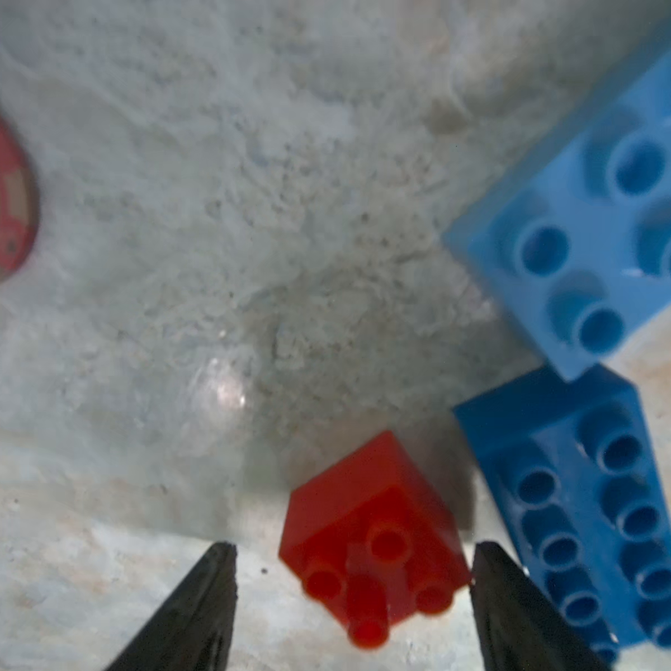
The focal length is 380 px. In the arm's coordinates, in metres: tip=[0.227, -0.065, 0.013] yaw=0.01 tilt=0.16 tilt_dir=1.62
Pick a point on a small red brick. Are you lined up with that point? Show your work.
Small red brick: pixel (364, 522)
Spot straight below the gripper: (353, 555)
Offset right in the picture ≈ 0.002 m
Offset up in the picture ≈ 0.021 m
Picture right, in the arm's axes = (cos(yaw), sin(yaw)) = (cos(0.01), sin(0.01)) = (1.000, 0.010)
Picture up, in the arm's axes = (-sin(yaw), cos(yaw)) = (-0.010, 1.000)
Move = offset right × picture right + offset up × picture up = 0.002 × (1.000, 0.010) + 0.021 × (-0.010, 1.000) = (0.002, 0.021) m
New position = tip + move = (0.227, -0.065) + (0.002, 0.021) = (0.229, -0.044) m
Distance to move = √(0.002² + 0.021²) = 0.021 m
Lined up (within 0.02 m)? 0.021 ≥ 0.02, so no
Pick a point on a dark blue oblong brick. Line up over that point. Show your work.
Dark blue oblong brick: pixel (589, 522)
Spot straight below the gripper: (353, 555)
Offset right in the picture ≈ 0.049 m
Offset up in the picture ≈ 0.020 m
Picture right, in the arm's axes = (cos(yaw), sin(yaw)) = (cos(0.01), sin(0.01)) = (1.000, 0.010)
Picture up, in the arm's axes = (-sin(yaw), cos(yaw)) = (-0.010, 1.000)
Move = offset right × picture right + offset up × picture up = 0.049 × (1.000, 0.010) + 0.020 × (-0.010, 1.000) = (0.049, 0.020) m
New position = tip + move = (0.227, -0.065) + (0.049, 0.020) = (0.276, -0.045) m
Distance to move = √(0.049² + 0.020²) = 0.053 m
Lined up before moving (within 0.02 m)? 0.053 ≥ 0.02, so no
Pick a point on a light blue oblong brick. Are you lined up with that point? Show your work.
Light blue oblong brick: pixel (666, 192)
Spot straight below the gripper: (353, 555)
Offset right in the picture ≈ 0.049 m
Offset up in the picture ≈ 0.081 m
Picture right, in the arm's axes = (cos(yaw), sin(yaw)) = (cos(0.01), sin(0.01)) = (1.000, 0.010)
Picture up, in the arm's axes = (-sin(yaw), cos(yaw)) = (-0.010, 1.000)
Move = offset right × picture right + offset up × picture up = 0.049 × (1.000, 0.010) + 0.081 × (-0.010, 1.000) = (0.048, 0.081) m
New position = tip + move = (0.227, -0.065) + (0.048, 0.081) = (0.275, 0.016) m
Distance to move = √(0.048² + 0.081²) = 0.094 m
Lined up (within 0.02 m)? 0.094 ≥ 0.02, so no
